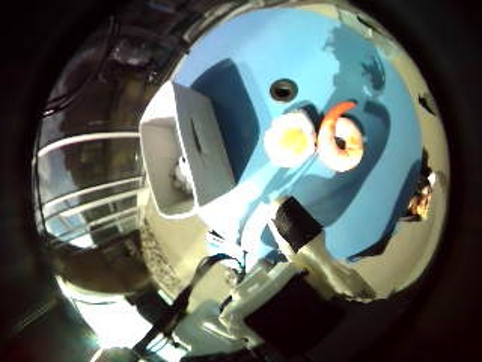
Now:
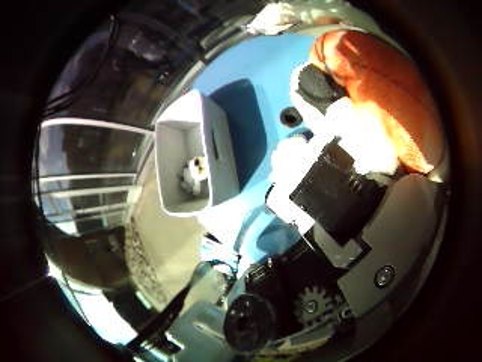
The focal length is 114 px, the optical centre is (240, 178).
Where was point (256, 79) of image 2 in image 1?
[239, 56]
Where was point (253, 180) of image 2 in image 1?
[249, 167]
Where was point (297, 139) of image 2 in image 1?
[292, 115]
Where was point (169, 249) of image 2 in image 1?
[183, 245]
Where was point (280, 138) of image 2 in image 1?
[274, 115]
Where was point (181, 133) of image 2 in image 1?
[169, 130]
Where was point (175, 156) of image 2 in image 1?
[164, 155]
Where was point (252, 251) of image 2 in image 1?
[257, 246]
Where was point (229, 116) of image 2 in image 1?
[214, 102]
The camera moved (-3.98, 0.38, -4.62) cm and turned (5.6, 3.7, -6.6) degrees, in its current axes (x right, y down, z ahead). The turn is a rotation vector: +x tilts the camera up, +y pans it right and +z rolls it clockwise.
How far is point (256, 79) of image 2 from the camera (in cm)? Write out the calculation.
Same point in image 1: (239, 56)
Lens distortion: too large to triangulate
Estimated depth: about 34.0 cm
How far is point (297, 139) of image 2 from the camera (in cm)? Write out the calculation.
Same point in image 1: (292, 115)
Lens distortion: too large to triangulate
Estimated depth: about 26.0 cm
